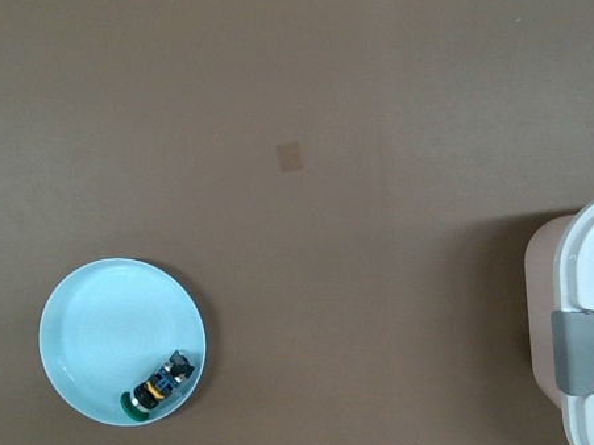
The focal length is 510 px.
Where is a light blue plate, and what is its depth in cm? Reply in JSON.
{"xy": [116, 316], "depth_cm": 56.2}
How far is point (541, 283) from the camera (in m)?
0.442
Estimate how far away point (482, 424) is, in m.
0.547
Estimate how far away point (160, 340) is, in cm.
56.1
